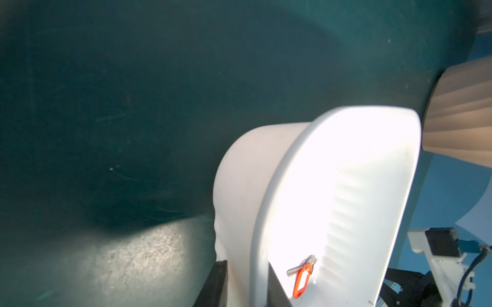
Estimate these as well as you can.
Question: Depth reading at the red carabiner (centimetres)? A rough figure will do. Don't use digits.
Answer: Twenty centimetres

